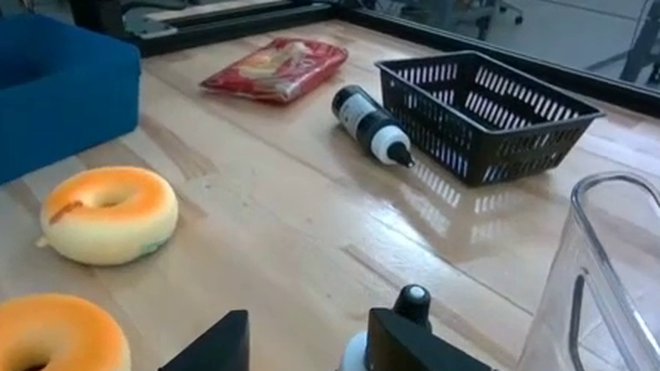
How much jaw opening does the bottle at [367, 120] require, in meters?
0.033 meters.
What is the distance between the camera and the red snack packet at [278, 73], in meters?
0.505 meters.
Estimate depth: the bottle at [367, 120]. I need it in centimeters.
39.2 centimeters.
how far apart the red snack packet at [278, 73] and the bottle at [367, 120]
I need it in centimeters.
15.6 centimeters.
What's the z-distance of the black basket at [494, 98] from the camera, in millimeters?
440 millimeters.
